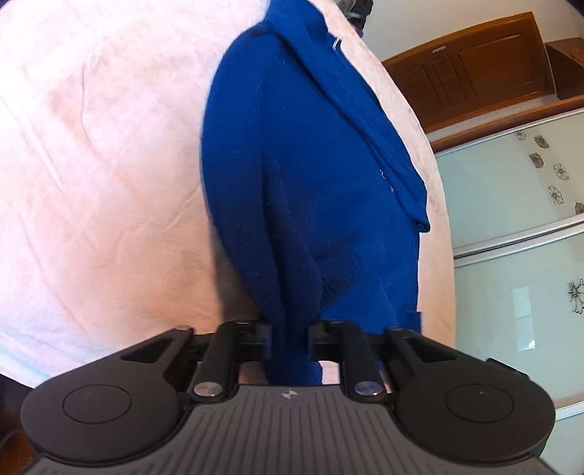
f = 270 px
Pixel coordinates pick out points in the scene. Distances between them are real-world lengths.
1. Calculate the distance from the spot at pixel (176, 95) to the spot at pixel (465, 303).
1118 millimetres.
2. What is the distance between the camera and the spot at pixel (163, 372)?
62 millimetres.
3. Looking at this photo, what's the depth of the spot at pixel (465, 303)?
882 millimetres.
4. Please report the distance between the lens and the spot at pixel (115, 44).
104 millimetres.
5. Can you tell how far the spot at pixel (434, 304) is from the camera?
448 millimetres.
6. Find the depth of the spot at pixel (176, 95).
136 millimetres.
